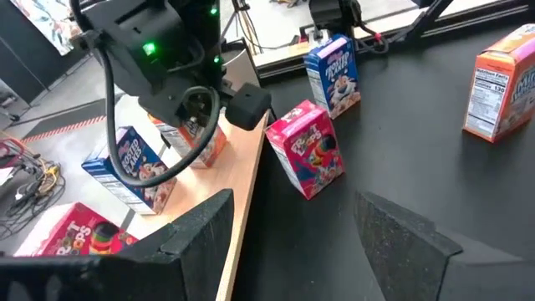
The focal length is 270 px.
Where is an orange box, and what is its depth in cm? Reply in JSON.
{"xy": [502, 94], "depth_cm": 30.7}
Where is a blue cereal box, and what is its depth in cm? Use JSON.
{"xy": [329, 59], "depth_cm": 42.7}
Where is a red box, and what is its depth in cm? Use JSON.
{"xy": [302, 136], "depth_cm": 33.0}
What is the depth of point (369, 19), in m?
2.54
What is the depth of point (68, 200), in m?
2.20
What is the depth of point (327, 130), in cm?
34.7
